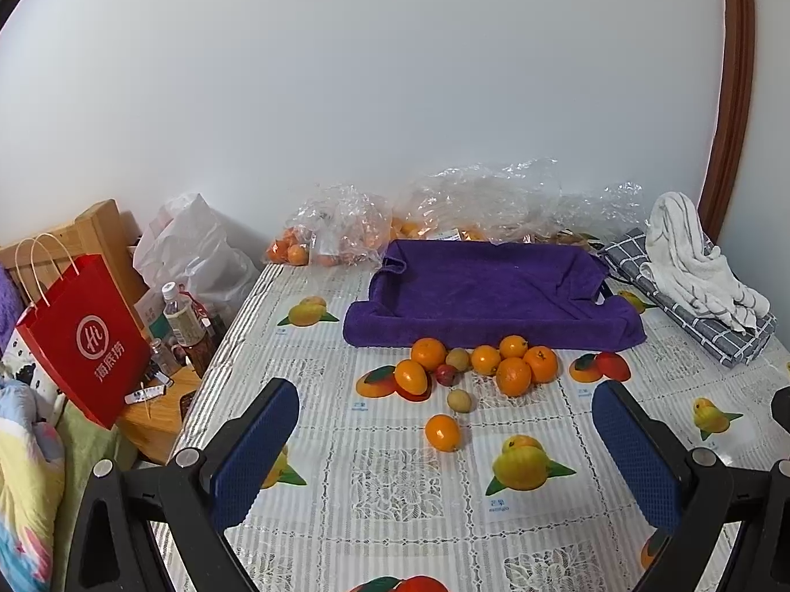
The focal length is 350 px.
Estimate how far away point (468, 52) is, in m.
0.520
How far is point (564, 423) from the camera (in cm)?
33.0
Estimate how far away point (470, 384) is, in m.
0.380
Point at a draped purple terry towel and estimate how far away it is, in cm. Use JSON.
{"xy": [453, 293], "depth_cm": 51.2}
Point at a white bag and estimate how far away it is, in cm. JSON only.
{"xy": [182, 246], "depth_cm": 49.3}
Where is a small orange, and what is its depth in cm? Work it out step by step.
Location: (514, 373)
Edges: (495, 377), (531, 377)
Size in the image = 531 - 495 = 36 px
True size ≈ 3.8 cm
Distance from the camera = focal length × true size / size in the image = 350 × 3.8 / 36 = 36.9 cm
